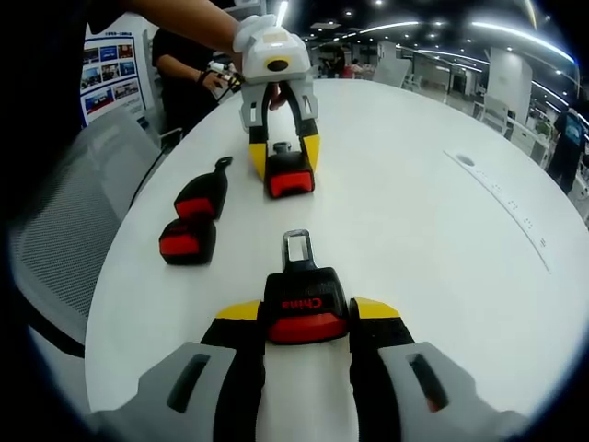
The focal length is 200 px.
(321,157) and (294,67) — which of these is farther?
(321,157)

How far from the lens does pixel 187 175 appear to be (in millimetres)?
281

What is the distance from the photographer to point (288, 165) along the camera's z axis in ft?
0.664

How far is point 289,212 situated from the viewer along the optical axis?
0.191 meters

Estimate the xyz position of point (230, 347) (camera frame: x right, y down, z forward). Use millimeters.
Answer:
(-27, 51, 61)

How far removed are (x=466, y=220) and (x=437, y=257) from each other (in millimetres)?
78

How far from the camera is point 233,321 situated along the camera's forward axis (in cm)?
7.8

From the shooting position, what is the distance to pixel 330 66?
3.624 m

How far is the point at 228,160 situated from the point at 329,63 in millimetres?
5150

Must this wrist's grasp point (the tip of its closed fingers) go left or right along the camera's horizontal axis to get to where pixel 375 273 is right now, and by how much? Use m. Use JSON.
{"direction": "right", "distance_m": 0.053}

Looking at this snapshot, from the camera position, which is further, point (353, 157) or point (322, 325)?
point (353, 157)

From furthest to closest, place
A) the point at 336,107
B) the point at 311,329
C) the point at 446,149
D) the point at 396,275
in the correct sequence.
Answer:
1. the point at 336,107
2. the point at 446,149
3. the point at 396,275
4. the point at 311,329

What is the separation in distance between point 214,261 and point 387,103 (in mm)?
712

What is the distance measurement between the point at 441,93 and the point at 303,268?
557.6cm

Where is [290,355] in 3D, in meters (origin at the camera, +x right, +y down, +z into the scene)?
(-0.005, 0.084, 0.096)

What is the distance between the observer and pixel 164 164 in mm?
346

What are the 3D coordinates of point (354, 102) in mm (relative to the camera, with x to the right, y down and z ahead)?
(187, -390, 559)

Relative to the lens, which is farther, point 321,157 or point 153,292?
point 321,157

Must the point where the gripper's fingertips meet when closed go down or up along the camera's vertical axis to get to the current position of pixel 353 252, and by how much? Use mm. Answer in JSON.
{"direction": "up", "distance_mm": 34}

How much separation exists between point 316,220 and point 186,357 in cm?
15.1

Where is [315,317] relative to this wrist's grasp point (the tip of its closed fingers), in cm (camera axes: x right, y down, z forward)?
(0.5, -0.8, -3.0)

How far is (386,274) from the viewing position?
0.429 feet

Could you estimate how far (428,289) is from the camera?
11.5 cm

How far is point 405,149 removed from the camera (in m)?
0.284

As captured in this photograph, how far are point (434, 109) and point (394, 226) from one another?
2.578ft

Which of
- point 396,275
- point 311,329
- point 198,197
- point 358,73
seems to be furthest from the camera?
point 358,73

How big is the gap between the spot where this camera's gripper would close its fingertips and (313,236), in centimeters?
6.2
